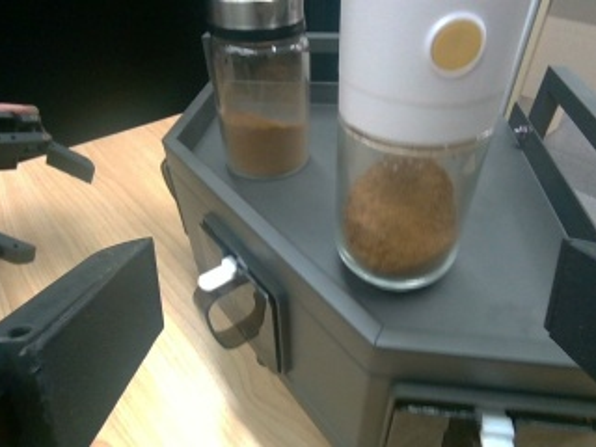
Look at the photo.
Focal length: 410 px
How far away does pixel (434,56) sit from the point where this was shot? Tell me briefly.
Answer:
Roughly 4.7 inches.
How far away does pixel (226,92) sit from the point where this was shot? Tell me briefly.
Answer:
Roughly 9.4 inches.
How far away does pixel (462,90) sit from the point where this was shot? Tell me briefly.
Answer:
Roughly 5.0 inches.
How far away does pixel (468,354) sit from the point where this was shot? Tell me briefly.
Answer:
Roughly 5.2 inches.
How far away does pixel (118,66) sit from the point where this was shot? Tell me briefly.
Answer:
Roughly 28.0 inches.
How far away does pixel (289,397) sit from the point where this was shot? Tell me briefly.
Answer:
Roughly 10.7 inches.
